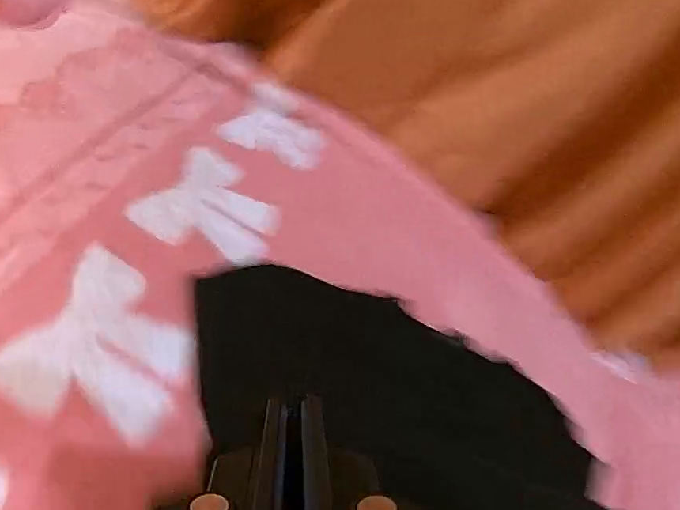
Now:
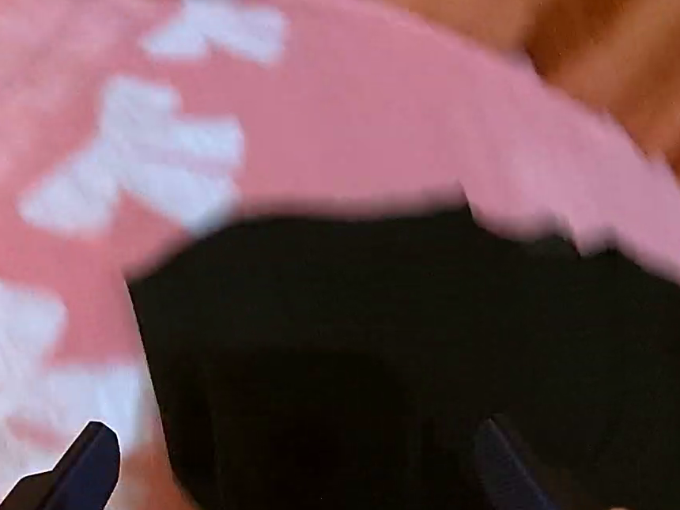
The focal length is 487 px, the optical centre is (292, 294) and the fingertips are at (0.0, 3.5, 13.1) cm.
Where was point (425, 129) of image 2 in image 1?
[394, 250]
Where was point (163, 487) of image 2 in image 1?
[188, 407]
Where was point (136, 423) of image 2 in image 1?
[181, 366]
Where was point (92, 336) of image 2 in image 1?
[162, 305]
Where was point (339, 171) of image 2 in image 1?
[332, 260]
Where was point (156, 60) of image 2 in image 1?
[229, 142]
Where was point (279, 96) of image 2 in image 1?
[307, 196]
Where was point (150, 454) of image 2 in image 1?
[185, 388]
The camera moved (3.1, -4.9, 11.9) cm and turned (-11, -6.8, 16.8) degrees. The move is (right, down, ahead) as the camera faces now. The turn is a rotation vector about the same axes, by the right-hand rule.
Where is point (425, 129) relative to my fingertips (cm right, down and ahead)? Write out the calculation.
Same point in image 1: (394, 250)
Lens distortion: too large to triangulate
Depth ~ 32.1 cm
Right of the camera ~ 9.3 cm
Down from the camera ~ -11.7 cm
Offset = (right, down, depth) - fingertips = (9.3, -11.7, 32.1) - (0.0, 3.5, 13.1) = (9.3, -15.2, 19.0) cm
Between the fingers? no
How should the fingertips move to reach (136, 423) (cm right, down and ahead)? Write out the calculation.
Same point in image 1: (181, 366)
Lens distortion: small
With the camera's turn undone = (181, 366) rotated by (11, 6.8, -16.8) degrees = (252, 292)
Parallax in y = 292 - 423 = -131 px
Pixels from centre = 292 - 294 = -2 px
Depth = (focal length * move down - pixels from centre * move ahead) / parallax = (487 * (-4.9) - (-2) * 11.9) / (-131) = (-2386.3 - (-23.8)) / (-131) = -2362.5 / (-131) = 18.0 cm
Right of the camera ~ -6.2 cm
Down from the camera ~ 5.1 cm
Offset = (right, down, depth) - fingertips = (-6.2, 5.1, 18.0) - (0.0, 3.5, 13.1) = (-6.2, 1.6, 4.9) cm
Between the fingers? no
